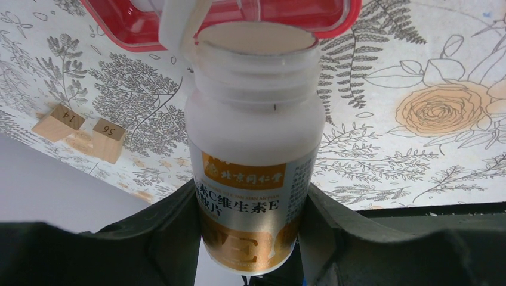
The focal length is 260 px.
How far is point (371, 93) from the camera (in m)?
0.134
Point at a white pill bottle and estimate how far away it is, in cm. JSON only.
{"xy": [255, 112], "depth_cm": 7.2}
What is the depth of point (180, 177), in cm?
31.9
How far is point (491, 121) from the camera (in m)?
0.129
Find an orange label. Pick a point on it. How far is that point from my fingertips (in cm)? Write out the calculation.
Where the fingertips would meet: pixel (250, 178), depth ≈ 14.9 cm
Orange label: pixel (250, 178), depth ≈ 8.1 cm
Ahead = object depth − fingertip depth = 8.1 − 14.9 = -6.8 cm
Right of the fingertips ≈ 0.1 cm
Down from the fingertips ≈ -0.8 cm
Straight-line distance = √(ahead² + right² + down²) = √((-6.8)² + 0.1² + (-0.8)²) = 6.8 cm
